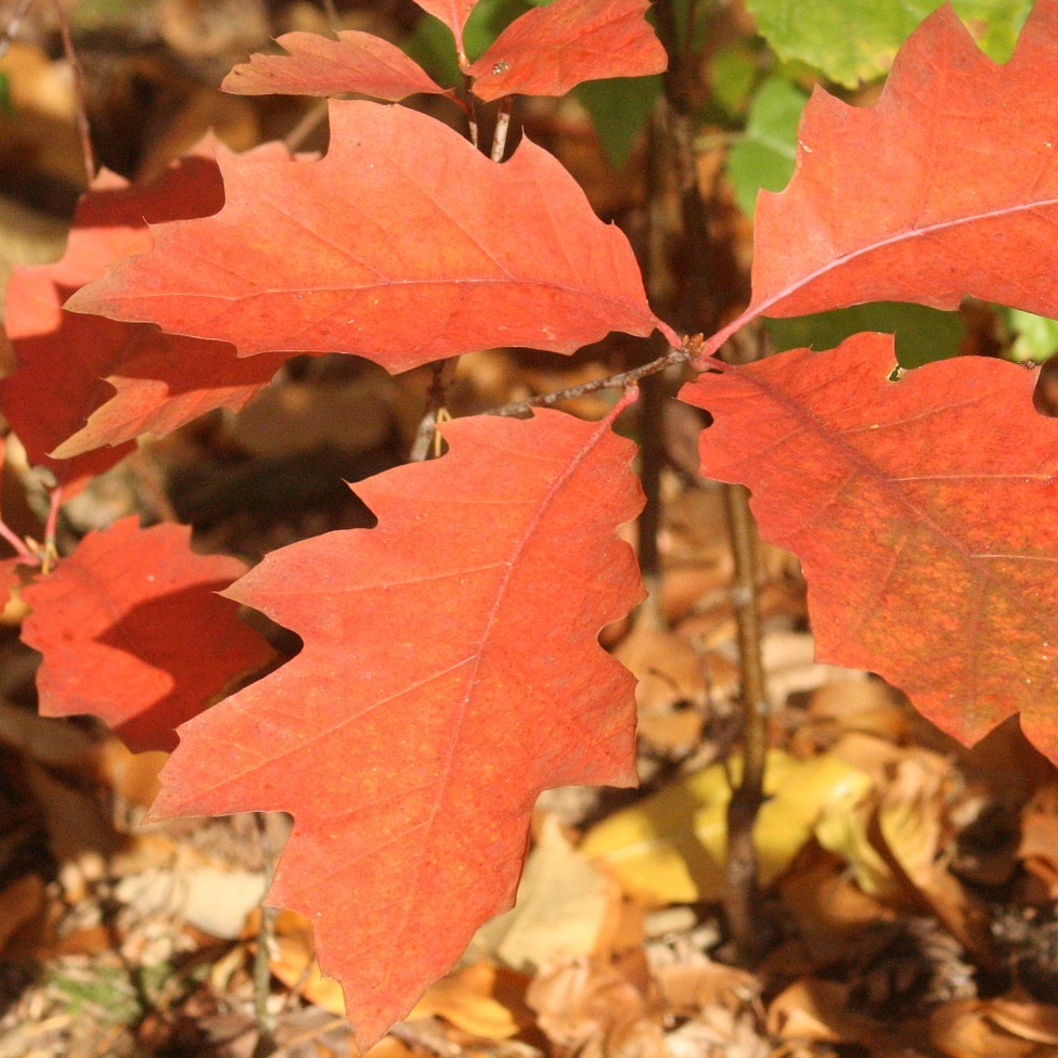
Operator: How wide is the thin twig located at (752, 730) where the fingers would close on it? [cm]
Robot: 0.5 cm
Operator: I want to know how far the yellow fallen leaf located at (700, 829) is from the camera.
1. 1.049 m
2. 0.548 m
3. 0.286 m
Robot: 2.
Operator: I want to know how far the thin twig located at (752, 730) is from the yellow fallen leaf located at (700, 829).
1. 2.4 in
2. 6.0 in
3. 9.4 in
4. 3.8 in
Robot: 1.
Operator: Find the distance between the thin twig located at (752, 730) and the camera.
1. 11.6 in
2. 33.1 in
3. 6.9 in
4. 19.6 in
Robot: 4.
